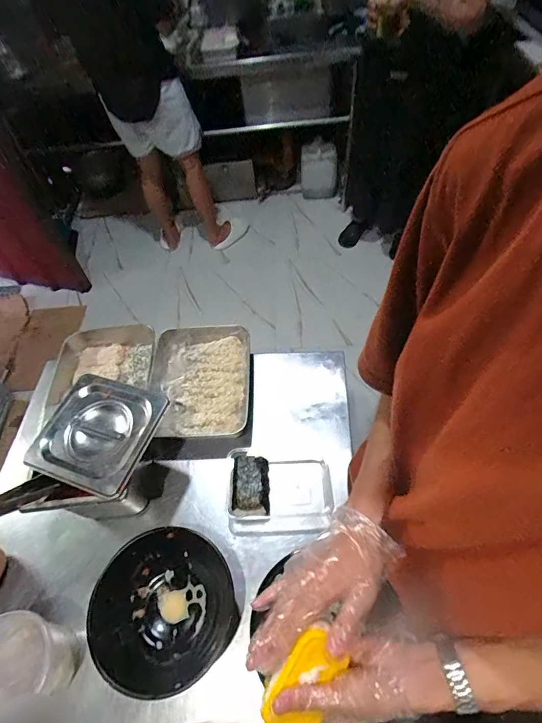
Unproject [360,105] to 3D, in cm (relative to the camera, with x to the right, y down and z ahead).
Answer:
(49.8, -142.3, 227.3)

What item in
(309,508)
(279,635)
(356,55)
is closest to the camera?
(279,635)

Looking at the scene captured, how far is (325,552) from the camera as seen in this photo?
433 millimetres

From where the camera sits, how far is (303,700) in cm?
38.8

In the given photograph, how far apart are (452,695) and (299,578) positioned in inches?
6.60

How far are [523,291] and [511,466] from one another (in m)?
0.116

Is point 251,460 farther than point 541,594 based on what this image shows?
Yes

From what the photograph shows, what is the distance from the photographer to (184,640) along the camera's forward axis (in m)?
0.571

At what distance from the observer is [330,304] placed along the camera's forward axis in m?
2.157

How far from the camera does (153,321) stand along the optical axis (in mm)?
2240

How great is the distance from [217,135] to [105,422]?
73.08 inches

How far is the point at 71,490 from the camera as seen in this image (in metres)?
0.583

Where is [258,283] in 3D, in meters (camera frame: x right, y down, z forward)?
(-0.067, -0.420, 2.194)

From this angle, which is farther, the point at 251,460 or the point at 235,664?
the point at 251,460

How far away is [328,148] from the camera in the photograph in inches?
94.90

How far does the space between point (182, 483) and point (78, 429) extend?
7.89 inches

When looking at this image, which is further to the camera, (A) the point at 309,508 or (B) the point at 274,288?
(B) the point at 274,288

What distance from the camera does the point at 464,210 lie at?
27.8 centimetres

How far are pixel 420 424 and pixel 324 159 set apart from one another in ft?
7.853

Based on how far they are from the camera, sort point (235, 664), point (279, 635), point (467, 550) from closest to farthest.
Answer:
point (467, 550) → point (279, 635) → point (235, 664)

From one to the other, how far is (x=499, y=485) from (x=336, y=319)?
1.909m

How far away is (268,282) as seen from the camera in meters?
2.193

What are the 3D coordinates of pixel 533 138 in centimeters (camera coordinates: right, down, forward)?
(15.1, -12.8, 23.5)
